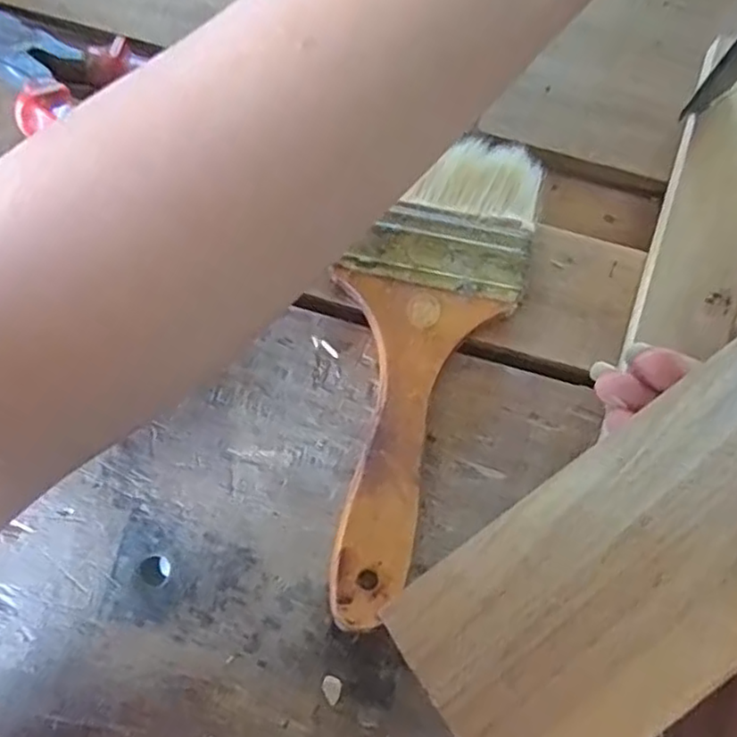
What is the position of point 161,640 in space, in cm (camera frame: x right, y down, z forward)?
(-7.5, 9.8, 24.7)

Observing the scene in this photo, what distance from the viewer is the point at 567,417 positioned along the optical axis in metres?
0.259

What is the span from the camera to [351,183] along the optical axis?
0.563 feet

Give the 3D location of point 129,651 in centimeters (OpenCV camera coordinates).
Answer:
(-8.6, 10.2, 24.7)

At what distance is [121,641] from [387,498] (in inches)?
4.32

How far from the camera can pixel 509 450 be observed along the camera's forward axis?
0.257 metres

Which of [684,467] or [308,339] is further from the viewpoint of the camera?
[308,339]

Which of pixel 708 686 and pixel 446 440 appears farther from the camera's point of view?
pixel 446 440

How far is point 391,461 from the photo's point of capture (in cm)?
24.6

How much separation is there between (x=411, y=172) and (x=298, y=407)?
0.111m

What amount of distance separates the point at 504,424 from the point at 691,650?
0.102 m

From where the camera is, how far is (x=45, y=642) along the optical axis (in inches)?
9.76

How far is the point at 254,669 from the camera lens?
0.245m

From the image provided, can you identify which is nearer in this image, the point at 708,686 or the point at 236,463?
the point at 708,686

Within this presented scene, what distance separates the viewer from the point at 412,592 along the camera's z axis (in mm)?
207

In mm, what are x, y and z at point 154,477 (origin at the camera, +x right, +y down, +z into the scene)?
(-81, 41, 257)

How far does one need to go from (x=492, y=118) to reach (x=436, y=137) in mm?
123

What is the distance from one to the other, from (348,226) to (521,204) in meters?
0.103

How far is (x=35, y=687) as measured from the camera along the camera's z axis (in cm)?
24.6

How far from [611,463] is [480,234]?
100 mm

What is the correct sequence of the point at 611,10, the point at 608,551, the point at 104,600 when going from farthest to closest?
the point at 611,10, the point at 104,600, the point at 608,551

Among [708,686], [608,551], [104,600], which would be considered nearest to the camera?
[708,686]

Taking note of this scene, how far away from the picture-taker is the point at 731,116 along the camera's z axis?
0.875 ft
